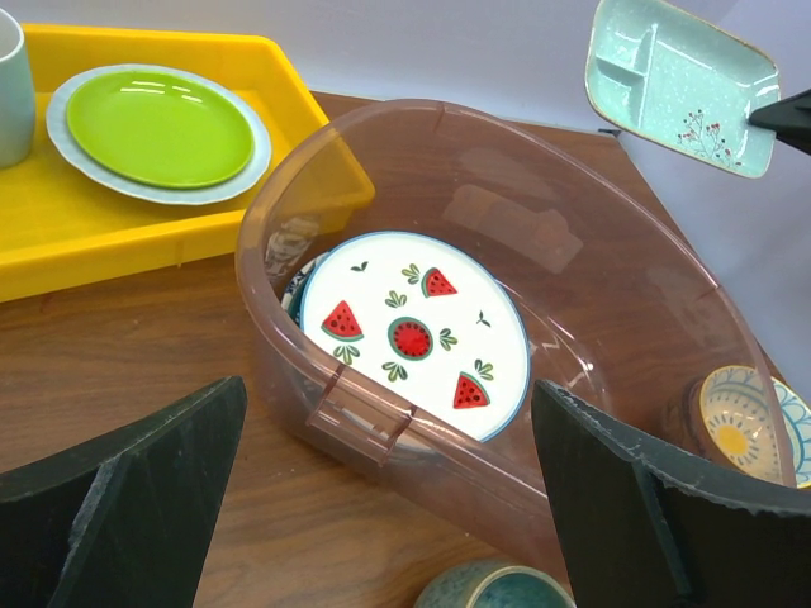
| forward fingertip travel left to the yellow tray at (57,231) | 227 mm |
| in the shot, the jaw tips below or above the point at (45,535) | Above |
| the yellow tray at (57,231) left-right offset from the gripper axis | Left by 275 mm |
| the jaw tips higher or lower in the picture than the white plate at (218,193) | Lower |
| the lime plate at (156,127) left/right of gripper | Left |
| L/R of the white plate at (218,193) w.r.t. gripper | Left |
